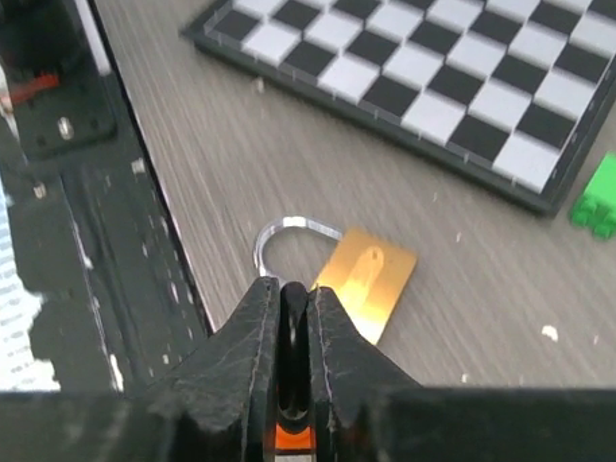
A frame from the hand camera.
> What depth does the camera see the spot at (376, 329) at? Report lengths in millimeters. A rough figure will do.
Close to 344 mm.
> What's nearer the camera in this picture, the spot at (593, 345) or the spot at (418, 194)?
The spot at (593, 345), by the look of it.
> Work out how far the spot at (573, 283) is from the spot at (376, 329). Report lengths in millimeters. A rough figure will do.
Close to 136 mm.
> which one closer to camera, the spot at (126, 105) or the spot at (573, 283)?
The closer one is the spot at (573, 283).
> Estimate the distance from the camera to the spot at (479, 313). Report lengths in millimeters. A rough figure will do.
About 366 mm.
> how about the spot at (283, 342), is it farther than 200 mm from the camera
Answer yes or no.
no
